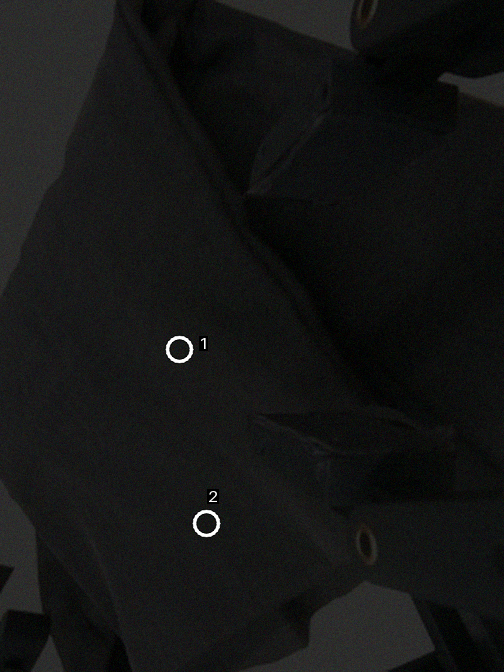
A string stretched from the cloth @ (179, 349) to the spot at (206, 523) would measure 7.4 cm.
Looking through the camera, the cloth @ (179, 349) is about 15.8 cm away.
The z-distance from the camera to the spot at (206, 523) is 17.9 cm.
